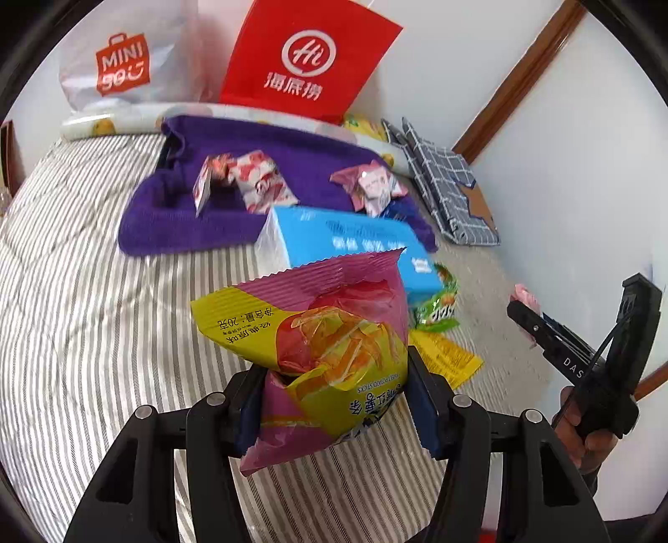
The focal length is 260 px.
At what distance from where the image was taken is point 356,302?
0.103m

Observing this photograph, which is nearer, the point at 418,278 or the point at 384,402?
the point at 384,402

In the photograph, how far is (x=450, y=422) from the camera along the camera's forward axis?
67mm

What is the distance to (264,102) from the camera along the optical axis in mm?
333

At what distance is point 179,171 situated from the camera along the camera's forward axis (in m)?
0.220

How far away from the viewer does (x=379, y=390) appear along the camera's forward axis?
3.39 inches

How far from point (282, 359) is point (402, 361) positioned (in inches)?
1.79

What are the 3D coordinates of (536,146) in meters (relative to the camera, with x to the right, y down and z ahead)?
(0.546, -0.382, 0.477)

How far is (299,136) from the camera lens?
34.5 centimetres

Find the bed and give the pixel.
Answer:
[83,292]

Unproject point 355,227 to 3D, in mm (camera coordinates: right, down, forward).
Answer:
(14, -48, 214)

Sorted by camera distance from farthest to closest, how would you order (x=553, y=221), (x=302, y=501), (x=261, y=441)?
(x=553, y=221), (x=302, y=501), (x=261, y=441)

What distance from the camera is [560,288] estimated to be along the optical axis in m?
0.476

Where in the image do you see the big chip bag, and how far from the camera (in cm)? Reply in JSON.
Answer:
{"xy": [317, 346], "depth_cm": 8.7}

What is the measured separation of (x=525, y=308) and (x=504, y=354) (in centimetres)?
18.0

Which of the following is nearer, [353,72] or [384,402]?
[384,402]

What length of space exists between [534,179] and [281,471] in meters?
0.793

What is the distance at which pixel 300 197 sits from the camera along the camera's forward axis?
298 millimetres

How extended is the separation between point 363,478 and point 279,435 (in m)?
0.126
